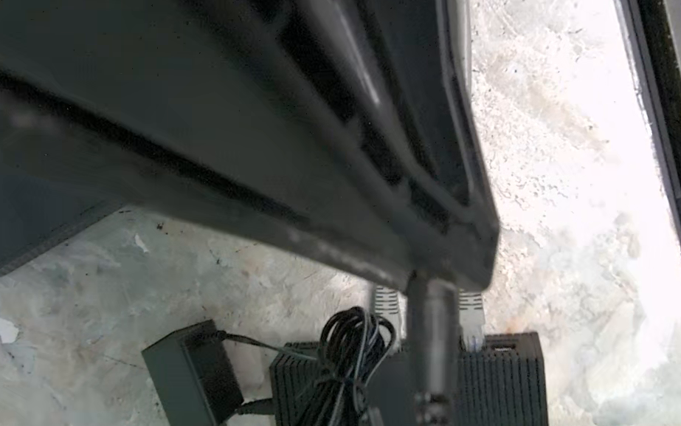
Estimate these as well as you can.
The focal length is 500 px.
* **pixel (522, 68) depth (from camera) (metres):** 0.24
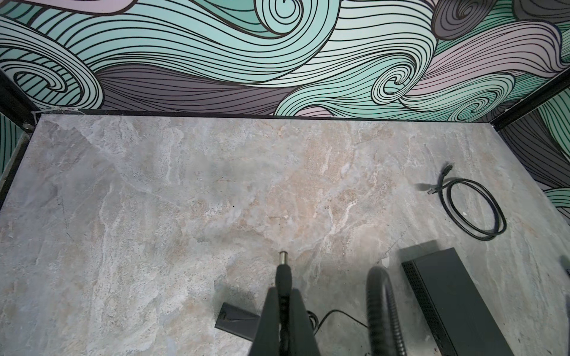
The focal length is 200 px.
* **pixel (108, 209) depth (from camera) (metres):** 0.30
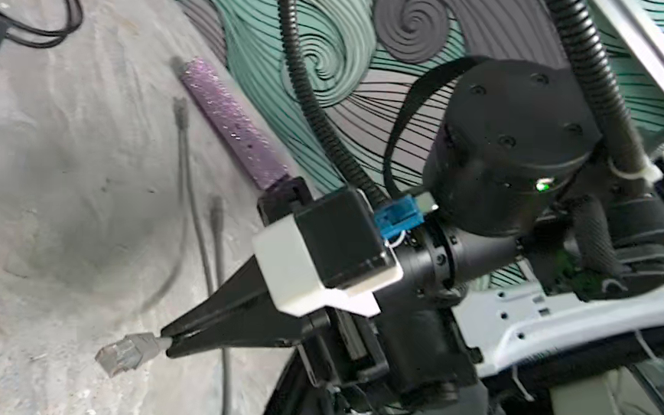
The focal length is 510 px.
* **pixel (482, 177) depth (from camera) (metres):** 0.26
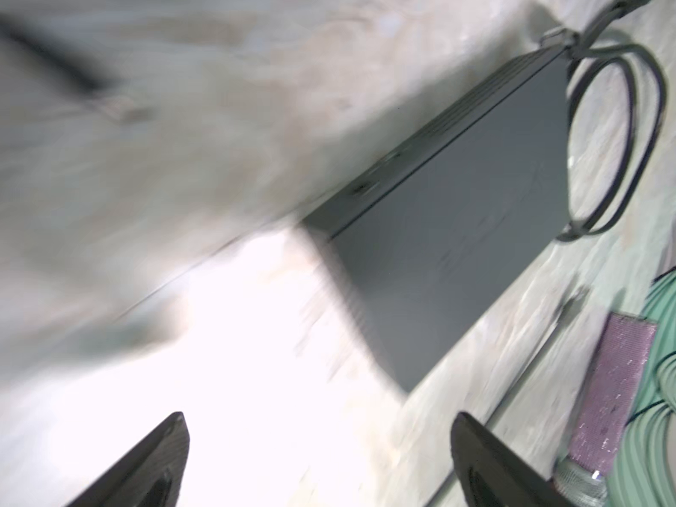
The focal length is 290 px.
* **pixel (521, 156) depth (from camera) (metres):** 0.16
